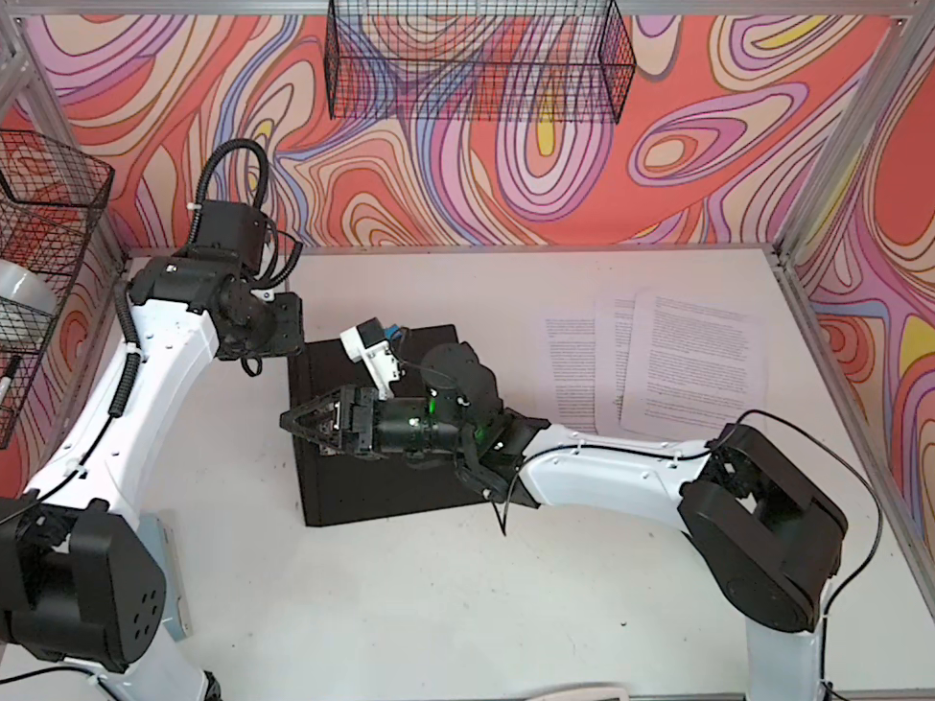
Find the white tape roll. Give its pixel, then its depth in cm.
(20, 282), 75.7 cm
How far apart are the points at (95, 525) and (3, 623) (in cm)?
10.7
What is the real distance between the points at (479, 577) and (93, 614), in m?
0.532
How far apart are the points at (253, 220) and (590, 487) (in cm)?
39.5
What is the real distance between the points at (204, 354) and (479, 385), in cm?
24.6
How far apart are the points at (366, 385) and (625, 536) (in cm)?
42.1
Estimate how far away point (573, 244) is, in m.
1.279
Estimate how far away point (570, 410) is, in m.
1.028
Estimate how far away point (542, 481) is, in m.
0.639
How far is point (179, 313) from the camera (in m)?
0.554
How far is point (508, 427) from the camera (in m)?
0.715
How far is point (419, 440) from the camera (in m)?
0.719
